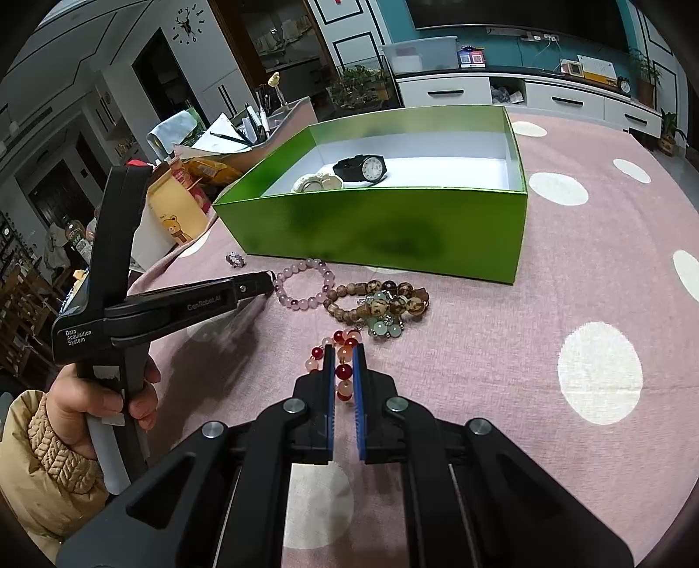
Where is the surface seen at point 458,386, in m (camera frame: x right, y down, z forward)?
(0.064, 0.058, 0.135)

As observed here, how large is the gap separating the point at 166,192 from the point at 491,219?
0.42 metres

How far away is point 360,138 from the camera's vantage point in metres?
0.33

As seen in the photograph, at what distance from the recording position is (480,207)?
0.13 meters

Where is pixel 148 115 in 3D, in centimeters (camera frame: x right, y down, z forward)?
(-262.5, -224.6, 231.1)

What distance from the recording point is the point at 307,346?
188mm

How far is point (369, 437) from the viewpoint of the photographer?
0.215 feet

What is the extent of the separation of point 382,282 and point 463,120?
0.23m

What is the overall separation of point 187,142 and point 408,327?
677mm

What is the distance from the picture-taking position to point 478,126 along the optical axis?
0.813ft

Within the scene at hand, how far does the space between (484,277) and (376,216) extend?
8.6cm

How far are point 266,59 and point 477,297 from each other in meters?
4.21

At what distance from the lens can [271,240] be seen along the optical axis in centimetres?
25.1

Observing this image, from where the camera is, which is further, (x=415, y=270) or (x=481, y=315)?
(x=415, y=270)

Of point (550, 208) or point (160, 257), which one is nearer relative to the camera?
point (550, 208)

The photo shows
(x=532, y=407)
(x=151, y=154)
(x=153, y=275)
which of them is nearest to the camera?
(x=532, y=407)

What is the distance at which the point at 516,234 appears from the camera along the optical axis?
133 mm

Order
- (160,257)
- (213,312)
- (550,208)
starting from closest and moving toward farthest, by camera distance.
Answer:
(213,312)
(550,208)
(160,257)

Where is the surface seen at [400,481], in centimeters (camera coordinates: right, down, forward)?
(2.8, 10.3, 11.0)

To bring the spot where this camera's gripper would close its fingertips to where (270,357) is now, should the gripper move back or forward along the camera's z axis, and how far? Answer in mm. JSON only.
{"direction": "forward", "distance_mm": 62}

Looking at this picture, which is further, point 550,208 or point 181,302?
point 550,208

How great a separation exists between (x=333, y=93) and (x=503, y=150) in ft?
6.11

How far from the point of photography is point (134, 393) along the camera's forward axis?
0.12 metres

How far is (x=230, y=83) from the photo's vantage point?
1.96 m

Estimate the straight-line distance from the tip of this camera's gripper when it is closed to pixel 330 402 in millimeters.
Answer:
48

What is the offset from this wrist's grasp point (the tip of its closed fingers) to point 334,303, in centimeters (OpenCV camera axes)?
(-1.0, -2.2, 7.8)

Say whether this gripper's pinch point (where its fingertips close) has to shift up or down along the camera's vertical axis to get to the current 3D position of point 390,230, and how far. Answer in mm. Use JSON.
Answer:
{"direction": "up", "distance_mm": 72}
